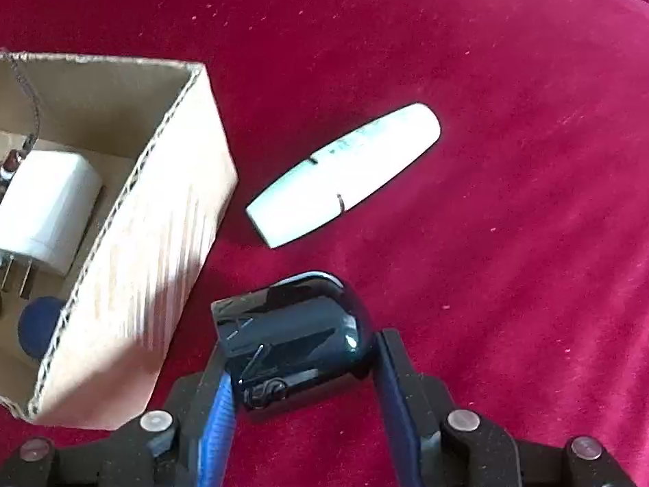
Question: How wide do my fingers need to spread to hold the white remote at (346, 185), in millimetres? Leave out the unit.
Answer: 26

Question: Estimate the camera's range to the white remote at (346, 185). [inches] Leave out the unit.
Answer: 6.5

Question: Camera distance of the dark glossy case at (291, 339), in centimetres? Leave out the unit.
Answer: 10.3

